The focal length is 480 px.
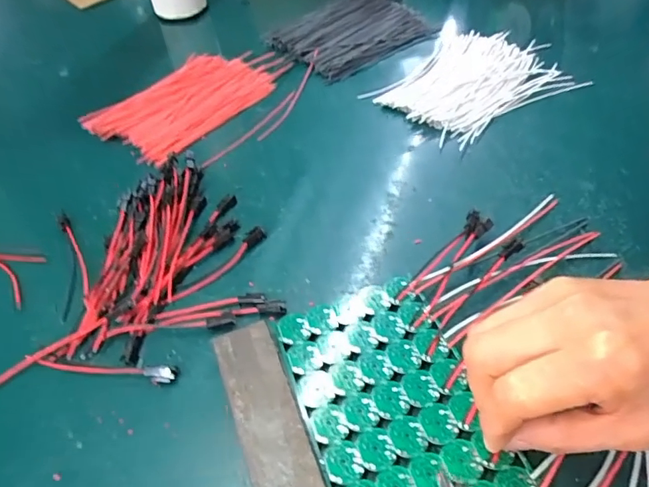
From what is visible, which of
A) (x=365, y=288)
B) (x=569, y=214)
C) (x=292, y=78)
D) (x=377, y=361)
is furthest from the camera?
(x=292, y=78)

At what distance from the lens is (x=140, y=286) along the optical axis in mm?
338

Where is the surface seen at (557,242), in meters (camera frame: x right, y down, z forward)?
(0.164, 0.000, 0.336)

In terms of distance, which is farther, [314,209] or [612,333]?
[314,209]

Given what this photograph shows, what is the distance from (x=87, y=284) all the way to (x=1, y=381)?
0.261 feet

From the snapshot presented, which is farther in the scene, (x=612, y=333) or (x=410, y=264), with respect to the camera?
(x=410, y=264)

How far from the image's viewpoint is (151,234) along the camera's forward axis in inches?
14.36

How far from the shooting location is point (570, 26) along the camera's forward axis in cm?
52.3

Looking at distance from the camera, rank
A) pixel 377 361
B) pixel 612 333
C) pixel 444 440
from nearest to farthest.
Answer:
pixel 612 333, pixel 444 440, pixel 377 361

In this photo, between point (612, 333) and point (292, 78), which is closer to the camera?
point (612, 333)

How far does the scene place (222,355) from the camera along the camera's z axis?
28.8cm

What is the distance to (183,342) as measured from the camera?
1.042 ft

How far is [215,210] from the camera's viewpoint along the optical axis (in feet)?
1.283

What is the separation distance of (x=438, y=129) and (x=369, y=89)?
9.2 cm

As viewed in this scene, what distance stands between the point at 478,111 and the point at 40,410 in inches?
15.84

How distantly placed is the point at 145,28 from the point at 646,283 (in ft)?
2.113

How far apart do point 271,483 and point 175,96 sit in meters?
0.388

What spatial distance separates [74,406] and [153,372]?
0.161ft

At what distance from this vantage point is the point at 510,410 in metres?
0.208

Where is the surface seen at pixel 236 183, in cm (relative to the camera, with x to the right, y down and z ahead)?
(-7.4, -5.1, 41.5)

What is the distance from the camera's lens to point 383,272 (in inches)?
12.91

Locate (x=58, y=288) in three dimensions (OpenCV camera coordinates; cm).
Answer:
(-19.2, 3.3, 35.4)

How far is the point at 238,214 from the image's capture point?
39.0cm
